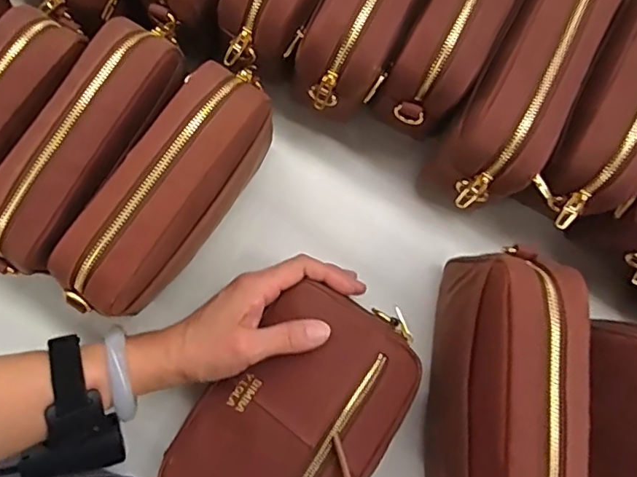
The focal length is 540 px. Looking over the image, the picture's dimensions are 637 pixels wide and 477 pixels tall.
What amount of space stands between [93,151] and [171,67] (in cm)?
8.4

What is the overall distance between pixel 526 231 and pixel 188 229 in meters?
0.301

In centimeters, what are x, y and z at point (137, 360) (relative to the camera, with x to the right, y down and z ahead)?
(-12.8, 8.3, 37.8)

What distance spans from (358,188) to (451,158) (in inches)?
4.29

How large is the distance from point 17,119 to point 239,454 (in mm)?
278

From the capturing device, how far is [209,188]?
0.366 m

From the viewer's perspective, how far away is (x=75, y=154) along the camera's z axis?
0.340m

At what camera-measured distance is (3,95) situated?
1.120 feet

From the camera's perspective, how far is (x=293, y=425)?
0.393 m

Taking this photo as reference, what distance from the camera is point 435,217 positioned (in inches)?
19.65

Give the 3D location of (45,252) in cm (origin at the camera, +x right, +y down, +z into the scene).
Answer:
(-18.0, 0.8, 34.2)

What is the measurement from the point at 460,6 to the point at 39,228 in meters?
0.324

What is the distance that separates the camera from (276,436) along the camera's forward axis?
39.2 cm

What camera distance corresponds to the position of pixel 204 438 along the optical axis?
397mm

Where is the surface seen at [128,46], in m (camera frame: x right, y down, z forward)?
(-0.134, -0.135, 0.357)

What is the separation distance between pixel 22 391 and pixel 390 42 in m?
0.337

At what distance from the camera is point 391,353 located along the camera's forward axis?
408 millimetres

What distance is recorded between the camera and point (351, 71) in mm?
380
